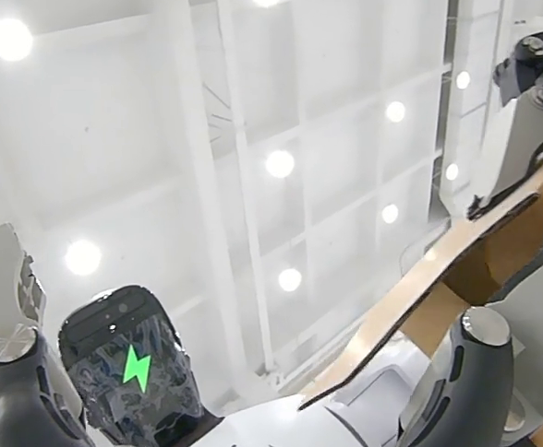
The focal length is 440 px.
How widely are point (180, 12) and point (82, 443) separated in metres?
3.52

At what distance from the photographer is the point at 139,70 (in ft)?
10.85

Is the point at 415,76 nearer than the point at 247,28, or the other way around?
the point at 247,28

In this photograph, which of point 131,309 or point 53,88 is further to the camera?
point 53,88

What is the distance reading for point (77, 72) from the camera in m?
3.10

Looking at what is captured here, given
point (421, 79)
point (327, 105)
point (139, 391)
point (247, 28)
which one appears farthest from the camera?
point (421, 79)

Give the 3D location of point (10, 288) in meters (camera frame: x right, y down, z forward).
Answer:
(-0.059, 0.015, 0.098)

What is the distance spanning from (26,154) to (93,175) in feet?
1.61

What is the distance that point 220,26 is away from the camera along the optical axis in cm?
337.8

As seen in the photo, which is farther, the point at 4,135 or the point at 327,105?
the point at 327,105

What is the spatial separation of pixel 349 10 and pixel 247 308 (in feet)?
9.98

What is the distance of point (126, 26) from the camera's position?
3090 mm

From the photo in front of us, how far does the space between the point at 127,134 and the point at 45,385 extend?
3626 mm

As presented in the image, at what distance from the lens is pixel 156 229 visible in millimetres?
3857

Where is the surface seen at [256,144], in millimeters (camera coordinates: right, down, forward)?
(-214, -671, 3974)

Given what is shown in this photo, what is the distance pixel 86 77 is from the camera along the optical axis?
314.8 cm

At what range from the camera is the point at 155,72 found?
132.13 inches

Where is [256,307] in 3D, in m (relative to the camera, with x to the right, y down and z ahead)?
(-0.238, 0.894, 4.552)

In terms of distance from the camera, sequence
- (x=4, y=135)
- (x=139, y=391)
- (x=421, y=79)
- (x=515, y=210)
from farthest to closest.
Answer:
1. (x=421, y=79)
2. (x=4, y=135)
3. (x=139, y=391)
4. (x=515, y=210)

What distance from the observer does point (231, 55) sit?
11.533ft

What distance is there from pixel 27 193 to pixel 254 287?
2.18 m

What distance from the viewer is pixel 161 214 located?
3832 millimetres

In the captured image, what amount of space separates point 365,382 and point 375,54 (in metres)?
4.24
